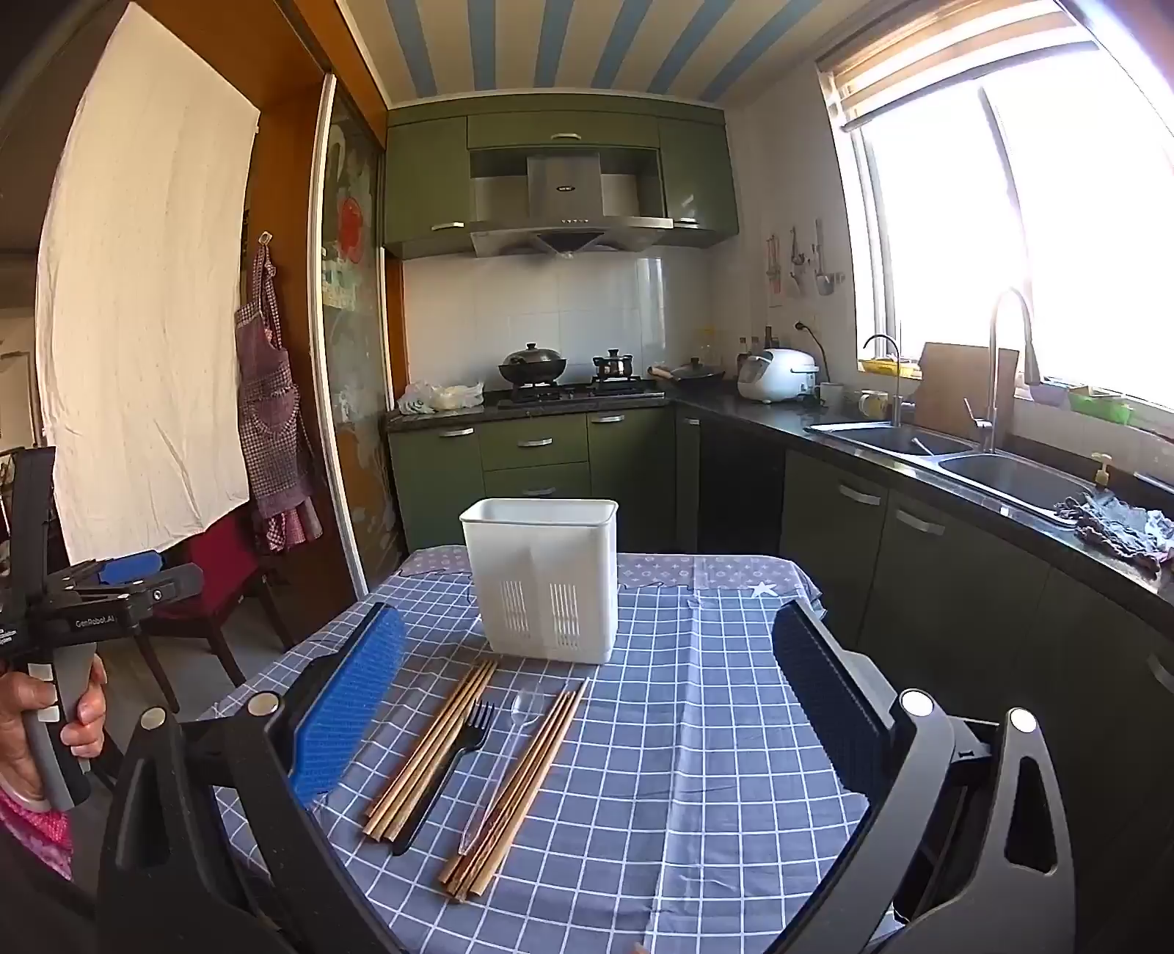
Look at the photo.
### Tell me if the white rectangular plastic utensil caddy at [540, 558] is wider than 6 centimeters. Write 1 for yes and 0 for no.
1

### how far is it the white rectangular plastic utensil caddy at [540, 558] to the blue checked cloth at [690, 813]
Report lengths in centimeters.
25.5

### Need the closer of the blue checked cloth at [690, 813] and the white rectangular plastic utensil caddy at [540, 558] to the camera.
blue checked cloth

